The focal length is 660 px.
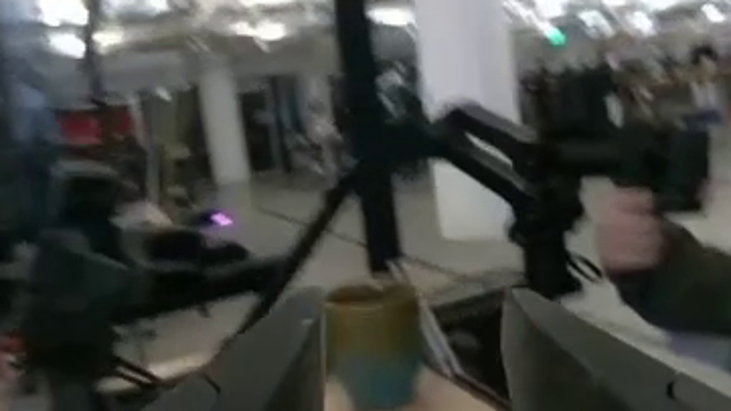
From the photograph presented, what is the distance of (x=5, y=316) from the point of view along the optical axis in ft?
1.583

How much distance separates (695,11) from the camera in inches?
167.90

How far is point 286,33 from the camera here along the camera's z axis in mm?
4087

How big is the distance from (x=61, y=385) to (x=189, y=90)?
3744 millimetres

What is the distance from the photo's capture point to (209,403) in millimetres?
67

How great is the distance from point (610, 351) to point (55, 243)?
1.577 ft

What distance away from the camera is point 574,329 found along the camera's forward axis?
0.293ft

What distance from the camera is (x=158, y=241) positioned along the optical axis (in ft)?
1.817

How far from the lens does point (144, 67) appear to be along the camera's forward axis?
156.28 inches

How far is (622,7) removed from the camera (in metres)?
4.297

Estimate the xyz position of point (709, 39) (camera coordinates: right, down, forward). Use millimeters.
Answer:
(2237, -1081, 4269)

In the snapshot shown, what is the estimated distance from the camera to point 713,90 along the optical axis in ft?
14.048

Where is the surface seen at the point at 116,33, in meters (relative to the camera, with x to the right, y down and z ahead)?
(-1.508, -1.041, 3.925)

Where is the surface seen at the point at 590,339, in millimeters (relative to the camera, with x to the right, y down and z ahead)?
(29, 17, 85)
